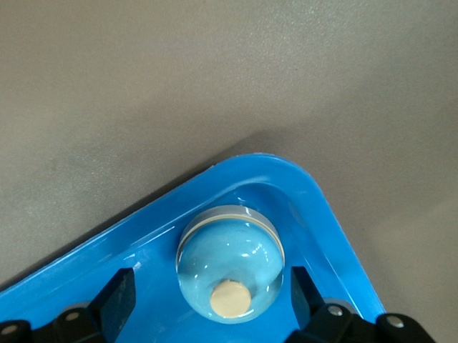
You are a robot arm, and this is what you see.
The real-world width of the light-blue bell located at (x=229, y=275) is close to 6 cm.
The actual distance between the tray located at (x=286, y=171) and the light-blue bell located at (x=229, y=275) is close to 6 cm.
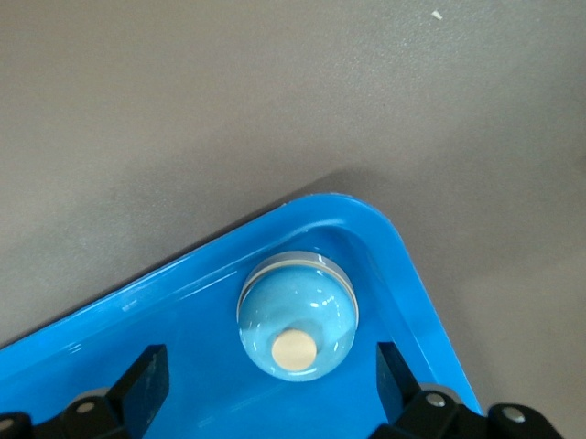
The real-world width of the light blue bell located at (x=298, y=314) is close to 6 cm.
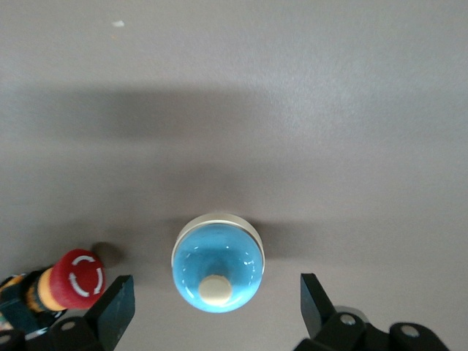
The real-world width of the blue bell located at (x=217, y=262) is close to 6 cm.
